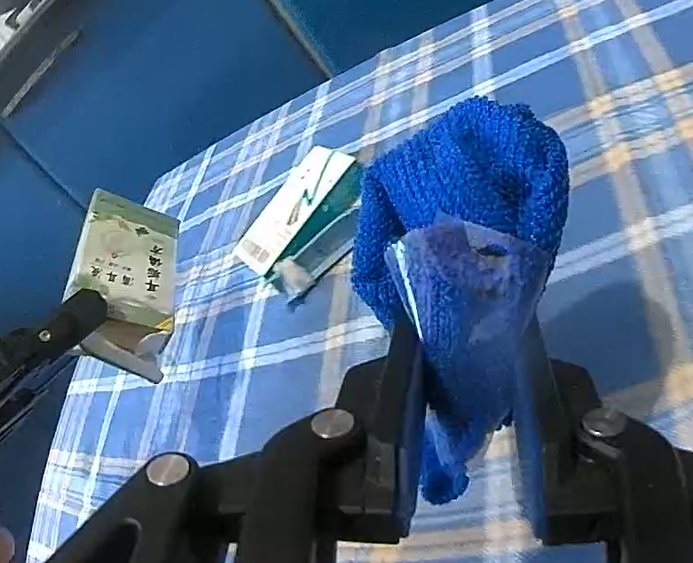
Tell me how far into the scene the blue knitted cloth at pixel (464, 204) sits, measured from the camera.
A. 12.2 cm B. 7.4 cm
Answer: A
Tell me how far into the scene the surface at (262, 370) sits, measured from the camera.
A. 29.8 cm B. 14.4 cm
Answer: A
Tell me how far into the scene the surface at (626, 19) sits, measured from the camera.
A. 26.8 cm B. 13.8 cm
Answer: A
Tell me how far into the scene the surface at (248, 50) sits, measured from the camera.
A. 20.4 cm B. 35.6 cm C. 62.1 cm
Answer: C
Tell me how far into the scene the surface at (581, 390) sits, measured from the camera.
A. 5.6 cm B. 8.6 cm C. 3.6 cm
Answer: B
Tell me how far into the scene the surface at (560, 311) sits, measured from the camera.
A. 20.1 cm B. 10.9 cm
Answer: A
